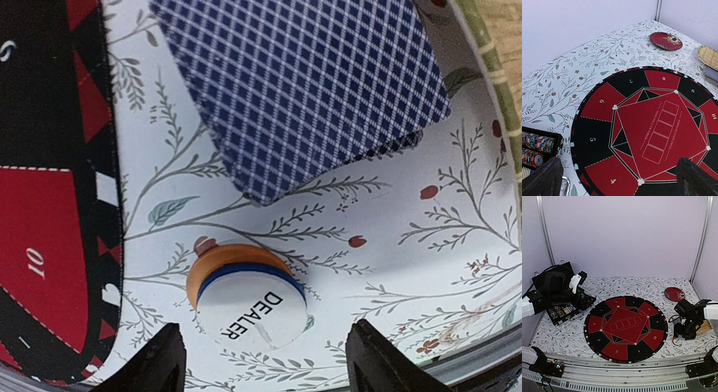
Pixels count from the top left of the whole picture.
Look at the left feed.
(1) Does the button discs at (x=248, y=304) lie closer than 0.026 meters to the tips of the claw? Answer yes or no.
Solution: Yes.
